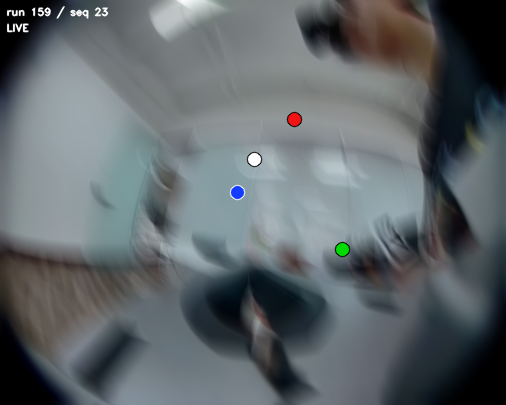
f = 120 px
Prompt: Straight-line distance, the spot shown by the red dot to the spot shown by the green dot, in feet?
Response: Approximately 5.9 ft.

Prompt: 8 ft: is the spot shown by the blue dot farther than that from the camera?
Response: No

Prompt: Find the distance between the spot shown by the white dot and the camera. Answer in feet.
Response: It's roughly 4.8 ft from the lens.

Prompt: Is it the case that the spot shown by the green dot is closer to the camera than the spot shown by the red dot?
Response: Yes

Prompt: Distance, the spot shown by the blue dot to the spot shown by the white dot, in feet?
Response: Just about 1.5 ft.

